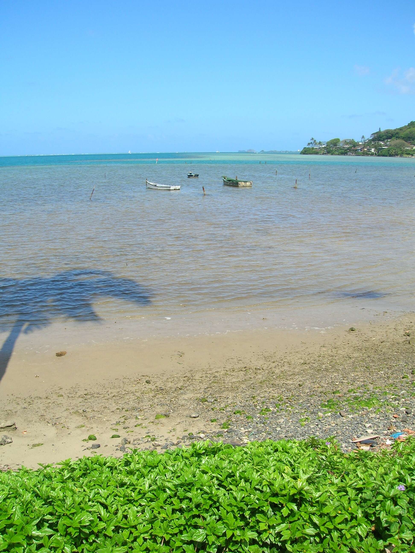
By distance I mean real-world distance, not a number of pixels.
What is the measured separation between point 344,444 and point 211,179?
249 ft

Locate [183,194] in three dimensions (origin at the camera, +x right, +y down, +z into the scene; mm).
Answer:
(-2884, -10086, 52594)

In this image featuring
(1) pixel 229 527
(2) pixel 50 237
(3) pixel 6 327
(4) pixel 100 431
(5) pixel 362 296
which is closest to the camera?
(1) pixel 229 527

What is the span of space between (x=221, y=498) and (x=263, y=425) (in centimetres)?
327

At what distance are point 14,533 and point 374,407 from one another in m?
5.73

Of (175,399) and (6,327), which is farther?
(6,327)

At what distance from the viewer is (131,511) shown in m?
3.68

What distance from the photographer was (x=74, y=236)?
25094mm

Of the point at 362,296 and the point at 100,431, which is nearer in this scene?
the point at 100,431

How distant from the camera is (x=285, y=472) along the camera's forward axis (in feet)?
13.2

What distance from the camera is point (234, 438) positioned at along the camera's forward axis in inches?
256

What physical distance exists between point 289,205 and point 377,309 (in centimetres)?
2911

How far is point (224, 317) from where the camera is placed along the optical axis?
12.7 metres

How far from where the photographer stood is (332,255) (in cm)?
2042

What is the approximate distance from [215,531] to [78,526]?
3.70ft

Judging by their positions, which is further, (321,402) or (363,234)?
(363,234)

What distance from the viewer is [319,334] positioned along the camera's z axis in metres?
11.4

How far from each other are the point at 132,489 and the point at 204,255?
16785 millimetres

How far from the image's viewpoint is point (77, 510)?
12.0 feet

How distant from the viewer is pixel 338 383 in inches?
333

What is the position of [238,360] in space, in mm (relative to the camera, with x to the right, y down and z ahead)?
(709, 1936, 9891)

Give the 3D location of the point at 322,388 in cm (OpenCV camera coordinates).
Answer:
(221, 215, 826)

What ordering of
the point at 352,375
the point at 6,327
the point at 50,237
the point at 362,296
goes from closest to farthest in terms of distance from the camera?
the point at 352,375
the point at 6,327
the point at 362,296
the point at 50,237
